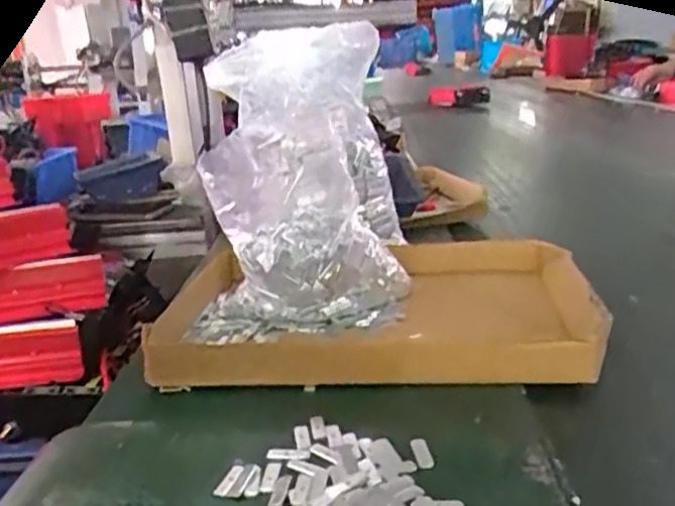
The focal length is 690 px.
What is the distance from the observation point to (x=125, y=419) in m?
0.445

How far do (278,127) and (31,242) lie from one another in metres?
0.328

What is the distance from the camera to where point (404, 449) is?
385 millimetres

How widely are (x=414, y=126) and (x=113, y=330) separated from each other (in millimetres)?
1096

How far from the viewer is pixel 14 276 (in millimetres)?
752

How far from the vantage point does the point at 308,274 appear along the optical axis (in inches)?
20.86

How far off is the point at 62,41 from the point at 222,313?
212.8 centimetres

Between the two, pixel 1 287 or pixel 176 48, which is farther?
pixel 176 48

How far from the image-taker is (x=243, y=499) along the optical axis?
354 mm

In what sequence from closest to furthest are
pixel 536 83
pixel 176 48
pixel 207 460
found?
pixel 207 460, pixel 176 48, pixel 536 83

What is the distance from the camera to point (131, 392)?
0.475 meters

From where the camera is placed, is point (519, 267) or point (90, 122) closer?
point (519, 267)

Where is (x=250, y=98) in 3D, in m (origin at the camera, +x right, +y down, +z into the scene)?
(-0.080, -0.143, 0.639)

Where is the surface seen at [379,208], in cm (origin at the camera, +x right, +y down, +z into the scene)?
(4.3, -4.5, 69.6)

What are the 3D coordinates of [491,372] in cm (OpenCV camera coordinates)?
(10.4, 8.1, 46.7)

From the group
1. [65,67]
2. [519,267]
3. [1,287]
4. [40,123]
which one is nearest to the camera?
[519,267]

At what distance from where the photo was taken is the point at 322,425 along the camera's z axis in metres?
0.412

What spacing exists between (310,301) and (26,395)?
353 mm

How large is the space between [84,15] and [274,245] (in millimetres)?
2211

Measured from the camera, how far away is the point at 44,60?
2385 mm

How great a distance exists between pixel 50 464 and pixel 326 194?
0.319m

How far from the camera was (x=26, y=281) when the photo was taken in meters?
0.755

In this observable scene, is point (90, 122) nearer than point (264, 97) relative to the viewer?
No
